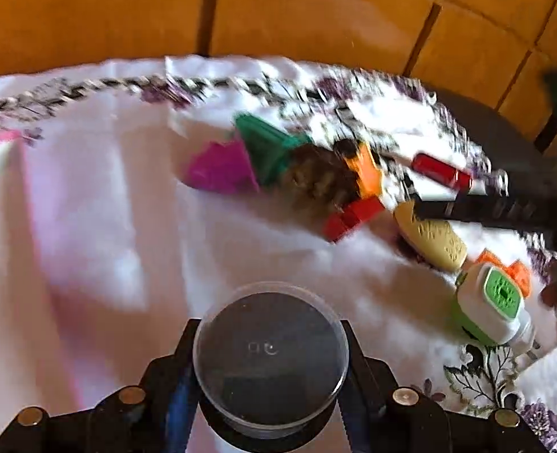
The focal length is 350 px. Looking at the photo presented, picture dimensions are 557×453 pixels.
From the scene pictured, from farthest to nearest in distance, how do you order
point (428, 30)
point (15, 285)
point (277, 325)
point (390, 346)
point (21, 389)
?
point (428, 30)
point (390, 346)
point (15, 285)
point (21, 389)
point (277, 325)

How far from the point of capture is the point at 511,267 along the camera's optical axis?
0.283 m

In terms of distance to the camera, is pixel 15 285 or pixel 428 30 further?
pixel 428 30

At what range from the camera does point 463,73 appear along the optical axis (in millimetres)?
644

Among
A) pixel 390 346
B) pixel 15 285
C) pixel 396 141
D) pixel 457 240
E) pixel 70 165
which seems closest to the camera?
pixel 15 285

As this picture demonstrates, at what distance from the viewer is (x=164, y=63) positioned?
1.239 ft

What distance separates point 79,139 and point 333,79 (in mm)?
332

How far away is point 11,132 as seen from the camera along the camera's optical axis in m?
0.212

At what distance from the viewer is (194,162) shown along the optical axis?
256 mm

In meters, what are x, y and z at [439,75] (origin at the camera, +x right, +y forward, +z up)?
(0.336, 0.630, 0.315)

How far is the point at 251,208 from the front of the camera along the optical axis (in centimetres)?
26.5

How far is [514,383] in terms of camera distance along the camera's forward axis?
0.210 metres

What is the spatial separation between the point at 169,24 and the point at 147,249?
34.7 cm

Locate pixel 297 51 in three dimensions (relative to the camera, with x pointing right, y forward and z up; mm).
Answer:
(31, 503, 274)

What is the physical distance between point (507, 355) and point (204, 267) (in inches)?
9.73

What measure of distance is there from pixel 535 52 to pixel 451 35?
34.9 cm

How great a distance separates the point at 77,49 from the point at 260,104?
0.270 m

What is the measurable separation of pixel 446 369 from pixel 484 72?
0.738 m

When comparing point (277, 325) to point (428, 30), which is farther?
point (428, 30)

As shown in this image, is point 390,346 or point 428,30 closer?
point 390,346

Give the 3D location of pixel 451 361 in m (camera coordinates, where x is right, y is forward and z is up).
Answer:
(0.124, 0.215, -0.095)

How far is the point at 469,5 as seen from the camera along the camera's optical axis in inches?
19.84

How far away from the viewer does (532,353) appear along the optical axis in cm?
23.3
